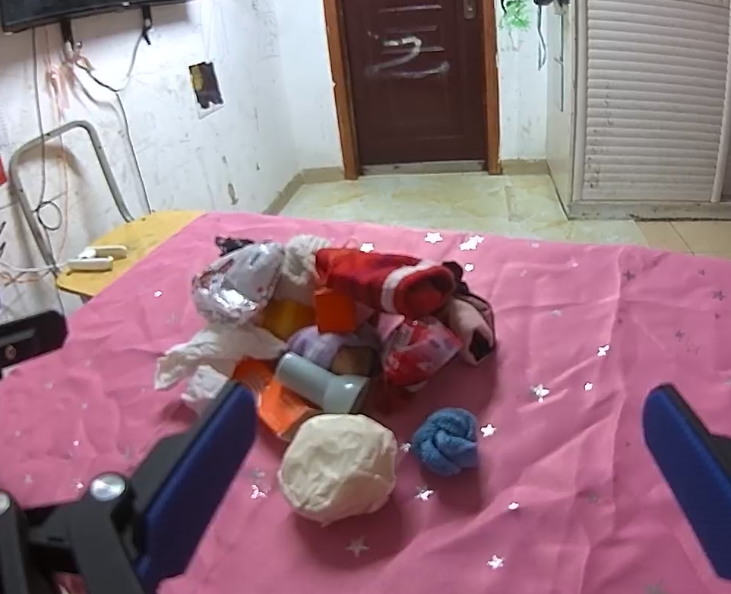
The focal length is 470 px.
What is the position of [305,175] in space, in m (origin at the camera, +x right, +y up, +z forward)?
(-0.375, 0.728, 2.770)

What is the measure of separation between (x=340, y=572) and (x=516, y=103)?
8.272ft

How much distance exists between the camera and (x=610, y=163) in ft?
5.791

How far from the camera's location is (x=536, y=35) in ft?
6.616

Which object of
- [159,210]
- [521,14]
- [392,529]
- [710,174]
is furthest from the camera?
[521,14]

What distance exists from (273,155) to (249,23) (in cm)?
72.3

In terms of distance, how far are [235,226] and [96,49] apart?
1096 millimetres

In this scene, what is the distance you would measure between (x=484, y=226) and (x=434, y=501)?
6.323 feet

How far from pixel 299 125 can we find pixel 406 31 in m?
0.821

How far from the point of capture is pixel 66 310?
3.409 feet

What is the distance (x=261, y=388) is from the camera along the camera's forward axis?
0.878ft

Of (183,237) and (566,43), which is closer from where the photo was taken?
(183,237)

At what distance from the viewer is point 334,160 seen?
270.7 centimetres

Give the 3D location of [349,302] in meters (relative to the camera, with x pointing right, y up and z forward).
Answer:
(-0.009, -0.003, 0.272)

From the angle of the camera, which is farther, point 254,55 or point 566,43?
point 254,55

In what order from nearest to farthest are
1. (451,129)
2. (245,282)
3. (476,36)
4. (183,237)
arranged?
(245,282) < (183,237) < (476,36) < (451,129)

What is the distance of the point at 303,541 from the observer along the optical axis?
0.203 metres

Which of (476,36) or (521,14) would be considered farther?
(476,36)

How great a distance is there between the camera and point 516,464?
0.220 meters

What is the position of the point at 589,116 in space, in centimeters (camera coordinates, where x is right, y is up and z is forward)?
(90.8, 74.6, 167.2)

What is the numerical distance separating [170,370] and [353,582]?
0.175 m

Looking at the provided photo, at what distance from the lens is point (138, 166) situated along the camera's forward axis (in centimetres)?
137.5

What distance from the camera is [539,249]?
380 millimetres
